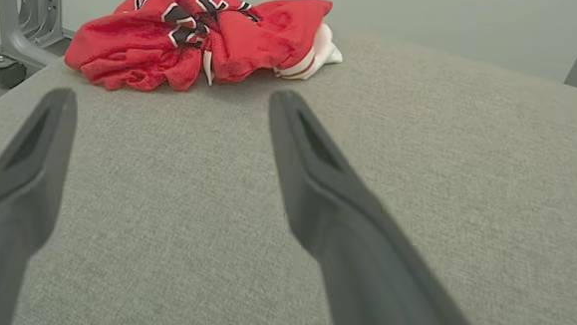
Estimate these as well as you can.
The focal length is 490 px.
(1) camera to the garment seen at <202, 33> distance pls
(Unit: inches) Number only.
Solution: 15.8
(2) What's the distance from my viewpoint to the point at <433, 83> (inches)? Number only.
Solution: 18.9
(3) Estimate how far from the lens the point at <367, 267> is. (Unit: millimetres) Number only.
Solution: 78
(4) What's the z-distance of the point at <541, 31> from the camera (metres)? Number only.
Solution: 0.843
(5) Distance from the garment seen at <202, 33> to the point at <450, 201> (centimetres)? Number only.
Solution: 21.9
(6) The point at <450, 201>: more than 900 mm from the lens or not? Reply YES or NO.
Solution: NO
